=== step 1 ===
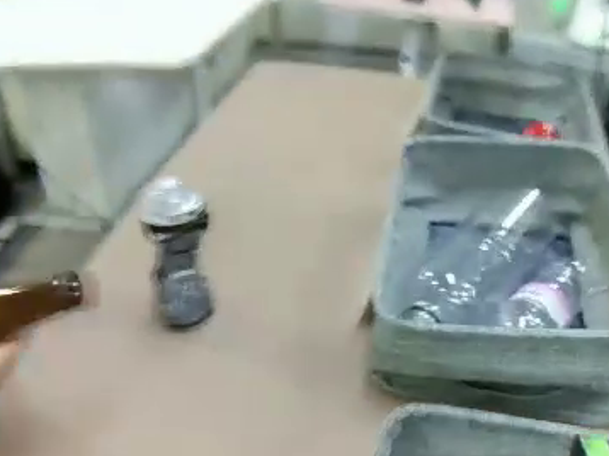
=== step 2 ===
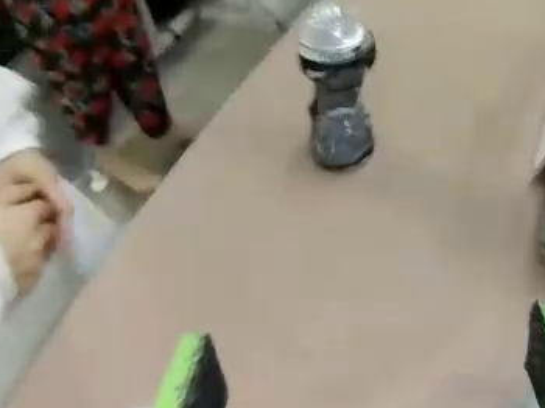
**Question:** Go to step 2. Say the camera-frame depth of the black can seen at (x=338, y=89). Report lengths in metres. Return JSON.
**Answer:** {"estimate_m": 0.409}

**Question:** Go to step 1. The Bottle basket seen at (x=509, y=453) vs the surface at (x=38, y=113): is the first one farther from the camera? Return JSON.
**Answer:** {"estimate": false}

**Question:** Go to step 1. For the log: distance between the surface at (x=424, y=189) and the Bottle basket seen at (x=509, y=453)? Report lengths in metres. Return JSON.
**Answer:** {"estimate_m": 0.359}

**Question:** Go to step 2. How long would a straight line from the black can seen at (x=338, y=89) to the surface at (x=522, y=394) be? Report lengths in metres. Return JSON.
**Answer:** {"estimate_m": 0.249}

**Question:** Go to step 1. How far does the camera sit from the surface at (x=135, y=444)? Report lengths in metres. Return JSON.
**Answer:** {"estimate_m": 0.449}

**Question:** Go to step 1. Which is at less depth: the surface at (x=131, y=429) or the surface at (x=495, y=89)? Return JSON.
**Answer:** {"estimate": "surface at (x=131, y=429)"}

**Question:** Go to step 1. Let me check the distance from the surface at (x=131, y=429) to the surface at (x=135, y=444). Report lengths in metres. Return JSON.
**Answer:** {"estimate_m": 0.015}

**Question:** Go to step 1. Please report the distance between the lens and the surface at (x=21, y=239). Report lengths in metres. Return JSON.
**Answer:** {"estimate_m": 2.141}

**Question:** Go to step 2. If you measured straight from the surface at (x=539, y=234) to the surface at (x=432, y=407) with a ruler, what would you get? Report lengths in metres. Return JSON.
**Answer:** {"estimate_m": 0.156}

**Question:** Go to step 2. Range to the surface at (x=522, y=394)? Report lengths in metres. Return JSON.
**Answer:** {"estimate_m": 0.316}

